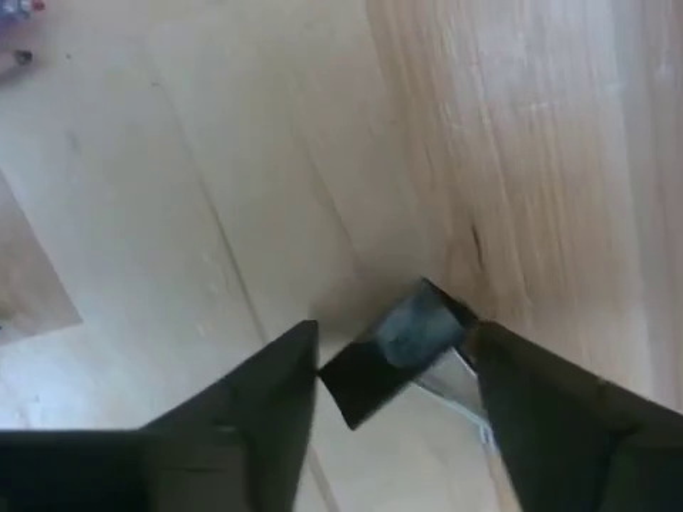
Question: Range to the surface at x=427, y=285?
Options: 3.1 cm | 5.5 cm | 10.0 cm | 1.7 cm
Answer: 10.0 cm

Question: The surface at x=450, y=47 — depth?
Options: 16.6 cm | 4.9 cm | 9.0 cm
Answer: 9.0 cm

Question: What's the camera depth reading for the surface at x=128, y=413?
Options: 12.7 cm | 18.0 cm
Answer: 12.7 cm

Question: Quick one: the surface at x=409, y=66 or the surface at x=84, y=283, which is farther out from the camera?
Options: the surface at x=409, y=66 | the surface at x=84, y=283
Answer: the surface at x=84, y=283

